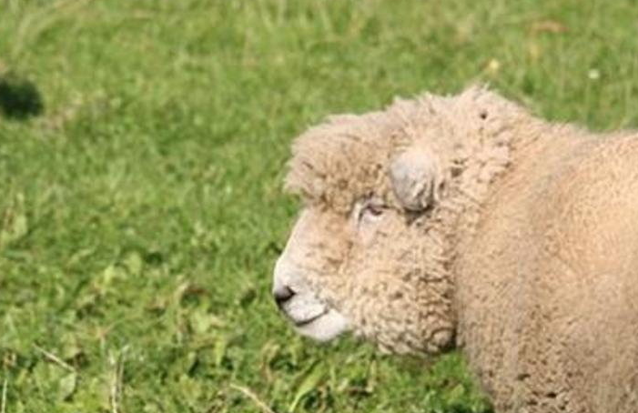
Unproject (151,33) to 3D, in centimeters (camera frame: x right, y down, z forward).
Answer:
(-82, -85, 895)

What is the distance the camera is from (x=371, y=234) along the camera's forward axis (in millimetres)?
4529

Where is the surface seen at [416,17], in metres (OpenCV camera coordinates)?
(0.47, -0.91, 8.80)

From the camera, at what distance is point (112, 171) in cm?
741

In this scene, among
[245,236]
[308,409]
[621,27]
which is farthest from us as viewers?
[621,27]

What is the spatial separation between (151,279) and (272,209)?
69 cm

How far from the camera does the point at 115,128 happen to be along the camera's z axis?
26.1 feet

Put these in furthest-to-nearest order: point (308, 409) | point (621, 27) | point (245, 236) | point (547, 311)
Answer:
point (621, 27) → point (245, 236) → point (308, 409) → point (547, 311)

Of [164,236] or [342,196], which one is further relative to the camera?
[164,236]

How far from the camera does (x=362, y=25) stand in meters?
8.76

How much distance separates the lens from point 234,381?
5771 mm

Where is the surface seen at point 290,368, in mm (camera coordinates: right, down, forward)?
(-90, 518, 5817)

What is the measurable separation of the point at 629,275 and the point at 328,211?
0.90 meters

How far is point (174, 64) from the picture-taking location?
28.1 feet

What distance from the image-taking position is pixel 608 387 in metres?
3.99

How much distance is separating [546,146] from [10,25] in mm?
5153

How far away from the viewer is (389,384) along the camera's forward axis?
571cm

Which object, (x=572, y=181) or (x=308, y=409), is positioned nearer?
(x=572, y=181)

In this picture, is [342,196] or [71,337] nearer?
[342,196]

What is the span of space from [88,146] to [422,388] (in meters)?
2.60

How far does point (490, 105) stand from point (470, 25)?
13.6ft

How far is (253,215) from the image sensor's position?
6.87 metres

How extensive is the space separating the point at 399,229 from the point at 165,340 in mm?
1672
